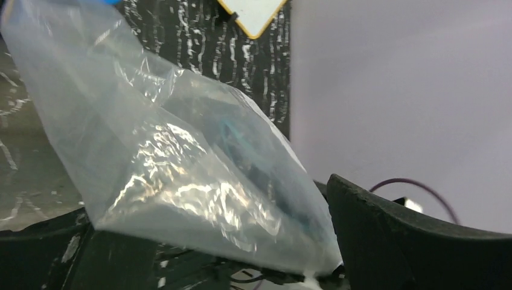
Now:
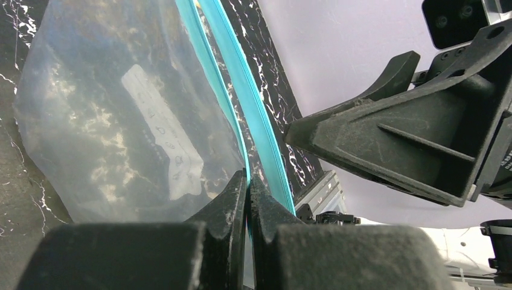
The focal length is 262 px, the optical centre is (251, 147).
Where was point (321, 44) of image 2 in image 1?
[327, 106]
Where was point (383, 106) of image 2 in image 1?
moved
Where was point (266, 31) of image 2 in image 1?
[288, 78]
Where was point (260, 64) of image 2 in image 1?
[275, 100]
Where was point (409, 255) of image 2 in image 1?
on the gripper
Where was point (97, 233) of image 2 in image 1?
on the gripper
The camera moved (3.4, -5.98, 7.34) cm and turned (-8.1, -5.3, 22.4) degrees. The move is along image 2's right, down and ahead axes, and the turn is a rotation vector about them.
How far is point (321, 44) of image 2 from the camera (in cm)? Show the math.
In image 1: (327, 106)
Lens distortion: small
Corrected for the turn = (327, 106) rotated by (8.1, 5.3, -22.4) degrees = (327, 33)
Parallax in y = 33 - 44 = -11 px
Pixels from centre = 33 - 147 = -114 px
Depth = (focal length * move down - pixels from centre * move ahead) / parallax = (262 * (-5.98) - (-114) * 7.34) / (-11) = (-1566.76 - (-836.76)) / (-11) = -730 / (-11) = 66.4 cm
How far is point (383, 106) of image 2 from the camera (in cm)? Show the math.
In image 1: it moved, so can't triangulate
Depth by eye: about 13.3 cm
